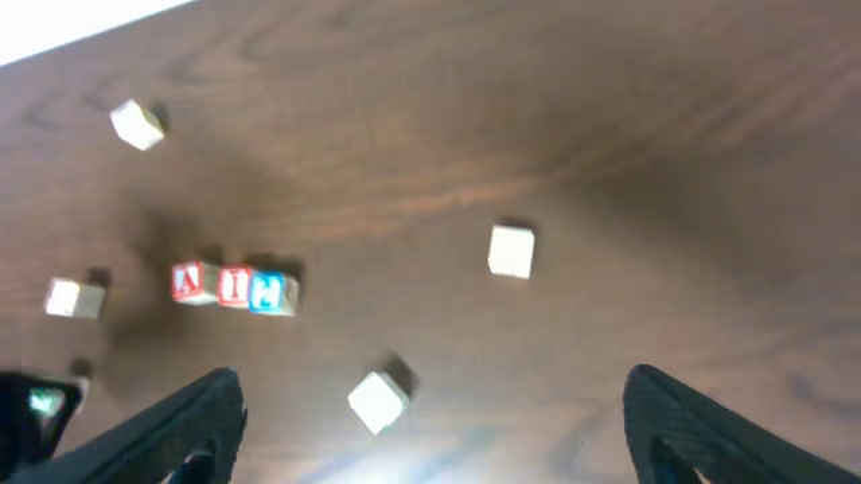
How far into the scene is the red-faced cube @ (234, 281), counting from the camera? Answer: I'd say 37.5 centimeters.
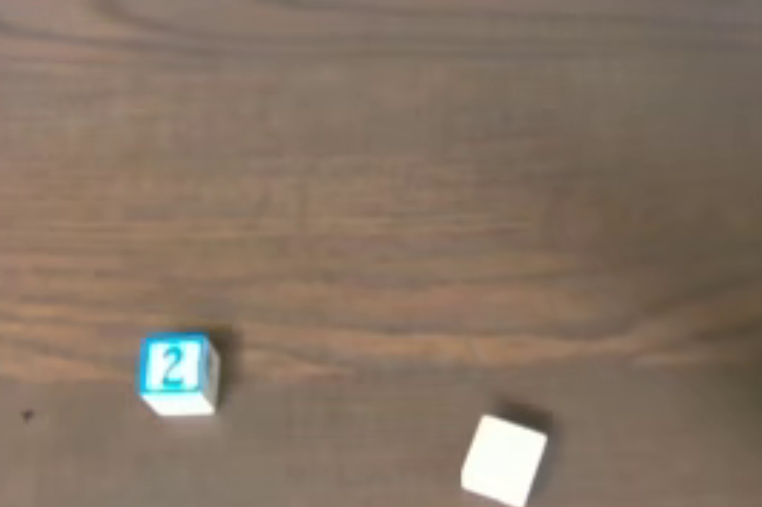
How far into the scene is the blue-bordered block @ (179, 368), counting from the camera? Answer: I'd say 43.3 centimeters.
